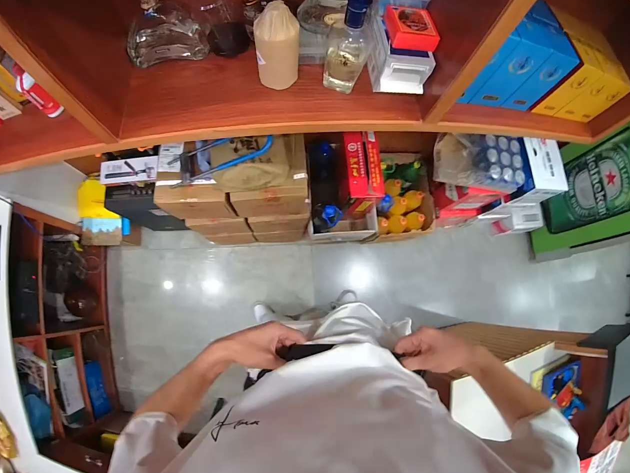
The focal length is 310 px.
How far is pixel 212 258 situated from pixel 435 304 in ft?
4.29

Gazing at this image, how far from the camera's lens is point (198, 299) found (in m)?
1.47

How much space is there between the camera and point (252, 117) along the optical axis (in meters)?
0.58

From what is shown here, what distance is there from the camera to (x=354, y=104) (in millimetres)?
584

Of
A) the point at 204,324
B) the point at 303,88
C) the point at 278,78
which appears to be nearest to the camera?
the point at 278,78

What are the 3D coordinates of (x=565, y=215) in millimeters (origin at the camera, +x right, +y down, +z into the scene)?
(1394, -78, 1295)

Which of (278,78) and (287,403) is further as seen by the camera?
(278,78)

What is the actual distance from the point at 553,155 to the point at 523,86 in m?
0.77

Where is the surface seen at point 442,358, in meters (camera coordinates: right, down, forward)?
(0.185, 0.180, 0.398)

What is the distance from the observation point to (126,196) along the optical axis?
1.04 metres

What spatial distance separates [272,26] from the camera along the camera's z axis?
38.7cm

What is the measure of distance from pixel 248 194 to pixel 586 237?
1678 mm

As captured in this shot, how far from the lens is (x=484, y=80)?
0.49 metres

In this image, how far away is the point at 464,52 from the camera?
1.252 feet

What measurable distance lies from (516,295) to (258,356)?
1.96 meters

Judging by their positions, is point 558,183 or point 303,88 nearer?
point 303,88

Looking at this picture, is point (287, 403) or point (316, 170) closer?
point (287, 403)

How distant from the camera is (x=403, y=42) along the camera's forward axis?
431 millimetres

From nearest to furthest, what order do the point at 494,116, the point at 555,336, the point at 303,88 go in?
the point at 303,88 → the point at 494,116 → the point at 555,336

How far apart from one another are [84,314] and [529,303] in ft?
8.75

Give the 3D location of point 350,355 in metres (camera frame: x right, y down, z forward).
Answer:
(0.048, 0.162, 0.397)

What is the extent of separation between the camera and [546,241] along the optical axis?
142.9 centimetres

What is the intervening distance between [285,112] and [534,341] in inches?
43.48
